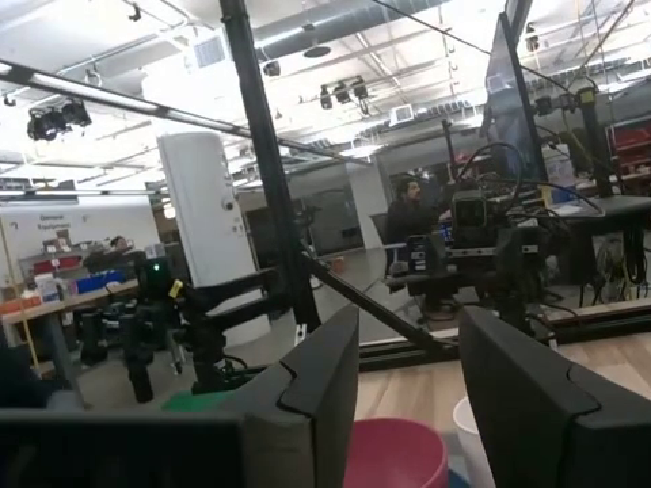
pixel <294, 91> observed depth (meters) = 4.99
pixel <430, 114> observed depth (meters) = 4.89
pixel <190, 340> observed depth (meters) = 0.88
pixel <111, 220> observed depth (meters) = 5.31
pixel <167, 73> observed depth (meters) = 3.87
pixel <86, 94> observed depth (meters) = 3.04
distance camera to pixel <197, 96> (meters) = 3.91
